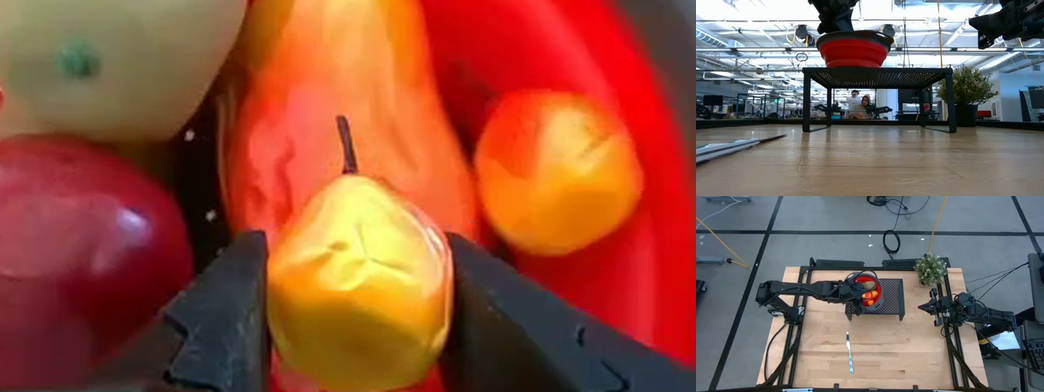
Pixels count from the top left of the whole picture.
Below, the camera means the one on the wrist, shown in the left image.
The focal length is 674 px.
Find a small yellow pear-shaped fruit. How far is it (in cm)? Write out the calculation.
Location: (357, 285)
Opposite edges: (268, 285), (452, 285)
Apparent span = 452 - 268 = 184 px
Physical span ~ 2.4 cm
Distance from the camera = focal length * physical span / apparent span = 674 * 2.4 / 184 = 8.8 cm
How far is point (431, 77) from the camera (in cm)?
13.2
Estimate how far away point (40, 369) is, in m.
0.09
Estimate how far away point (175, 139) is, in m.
0.13
